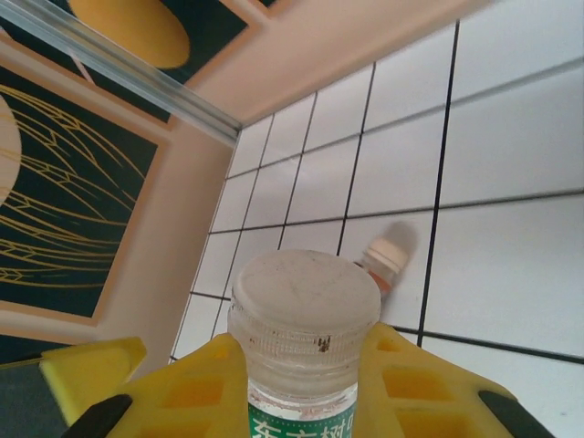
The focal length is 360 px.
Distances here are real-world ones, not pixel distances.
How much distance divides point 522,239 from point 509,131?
0.285 feet

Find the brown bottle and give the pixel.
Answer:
(384, 259)

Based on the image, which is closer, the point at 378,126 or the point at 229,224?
the point at 378,126

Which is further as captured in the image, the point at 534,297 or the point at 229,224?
the point at 229,224

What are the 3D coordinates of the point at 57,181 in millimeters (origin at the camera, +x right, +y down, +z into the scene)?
(-354, -63, 539)

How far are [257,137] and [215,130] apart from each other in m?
0.14

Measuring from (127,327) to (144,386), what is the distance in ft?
1.90

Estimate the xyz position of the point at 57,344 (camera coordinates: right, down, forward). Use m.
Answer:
(-0.343, 0.178, 0.521)

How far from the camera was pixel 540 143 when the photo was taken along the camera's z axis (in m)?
0.25

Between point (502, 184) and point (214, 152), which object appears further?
point (214, 152)

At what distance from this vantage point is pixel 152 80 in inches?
24.28

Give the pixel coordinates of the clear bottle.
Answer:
[305,315]

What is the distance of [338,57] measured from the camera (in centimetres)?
47.7

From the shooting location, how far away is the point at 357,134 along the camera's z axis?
40.4 centimetres

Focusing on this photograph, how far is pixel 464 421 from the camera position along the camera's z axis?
5.7 centimetres

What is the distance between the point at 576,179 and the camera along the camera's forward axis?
0.23 meters

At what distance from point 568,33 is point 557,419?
0.26 m

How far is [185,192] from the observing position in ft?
2.17

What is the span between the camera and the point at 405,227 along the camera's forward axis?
0.31 m
